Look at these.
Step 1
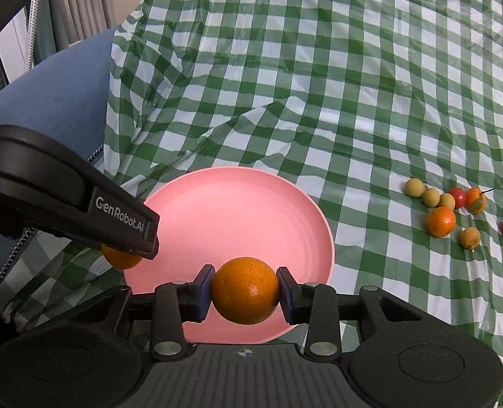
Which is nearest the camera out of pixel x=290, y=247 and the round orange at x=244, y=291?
The round orange at x=244, y=291.

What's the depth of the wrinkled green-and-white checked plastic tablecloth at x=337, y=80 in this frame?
About 0.415 meters.

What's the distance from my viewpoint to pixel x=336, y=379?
About 0.044 meters.

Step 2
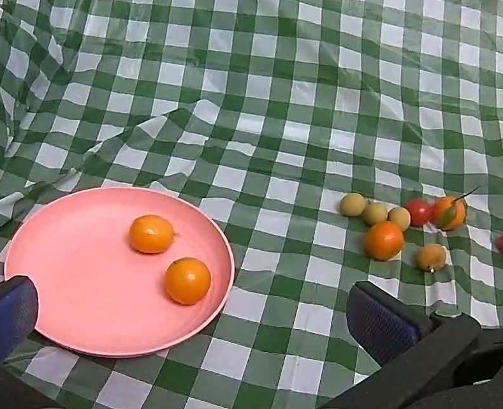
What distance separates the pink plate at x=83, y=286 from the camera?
About 0.390 meters.

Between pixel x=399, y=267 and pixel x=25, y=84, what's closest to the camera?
Pixel x=399, y=267.

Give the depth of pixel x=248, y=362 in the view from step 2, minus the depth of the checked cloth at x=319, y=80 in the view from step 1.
-0.061 meters.

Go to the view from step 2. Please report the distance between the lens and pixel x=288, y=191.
About 0.538 meters.

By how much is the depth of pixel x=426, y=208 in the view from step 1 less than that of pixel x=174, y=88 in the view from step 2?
0.334 meters.

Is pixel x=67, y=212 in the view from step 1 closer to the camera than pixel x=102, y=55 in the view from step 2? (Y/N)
Y.

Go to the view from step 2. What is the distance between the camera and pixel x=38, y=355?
About 0.331 meters.

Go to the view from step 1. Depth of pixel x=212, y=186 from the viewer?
About 0.298 meters.

